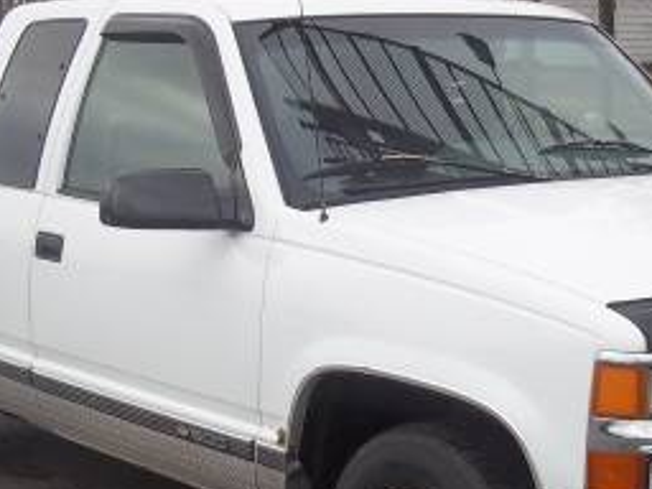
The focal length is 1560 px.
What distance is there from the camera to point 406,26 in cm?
501

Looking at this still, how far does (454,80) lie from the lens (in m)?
4.87

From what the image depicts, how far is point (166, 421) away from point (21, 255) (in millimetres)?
1016

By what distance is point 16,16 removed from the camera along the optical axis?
5980mm

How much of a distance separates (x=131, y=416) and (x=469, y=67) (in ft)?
4.98

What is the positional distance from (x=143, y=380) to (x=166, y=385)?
132 mm

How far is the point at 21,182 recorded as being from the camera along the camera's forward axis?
18.1 ft

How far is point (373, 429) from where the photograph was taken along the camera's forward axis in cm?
434

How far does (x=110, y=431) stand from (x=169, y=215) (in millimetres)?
1012

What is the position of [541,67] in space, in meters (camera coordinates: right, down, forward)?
(0.71, -0.58, 5.12)

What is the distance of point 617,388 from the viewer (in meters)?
3.35

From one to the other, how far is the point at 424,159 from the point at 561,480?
1365 mm

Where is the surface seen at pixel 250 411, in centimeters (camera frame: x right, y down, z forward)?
(-21, 46, 437)

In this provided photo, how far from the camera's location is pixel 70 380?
5137 mm

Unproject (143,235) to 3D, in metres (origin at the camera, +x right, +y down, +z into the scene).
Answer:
(-0.55, -0.03, 4.80)

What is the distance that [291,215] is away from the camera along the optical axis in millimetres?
4292

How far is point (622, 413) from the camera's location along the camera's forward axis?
132 inches
